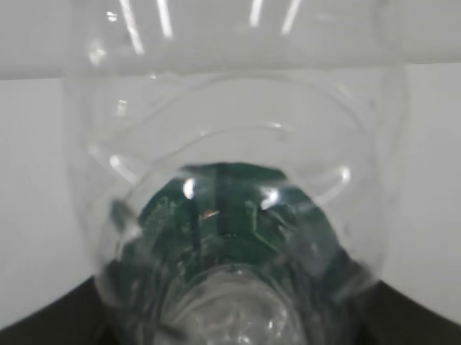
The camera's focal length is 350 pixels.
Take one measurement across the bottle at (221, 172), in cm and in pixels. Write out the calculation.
True span: about 21.4 cm
Edges: (69, 172), (398, 172)
Span in the image = 398 - 69 = 329 px
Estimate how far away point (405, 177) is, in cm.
21.0
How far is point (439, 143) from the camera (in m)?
0.23
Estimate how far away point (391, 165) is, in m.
0.22
